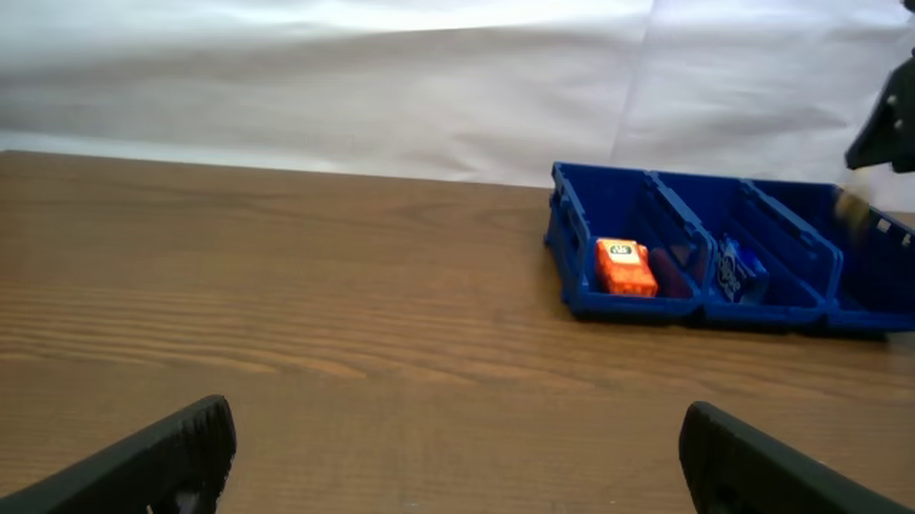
Query: Tell me whether the orange box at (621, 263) or the blue mint pack is closer to the end effector's fingertips.
Result: The orange box
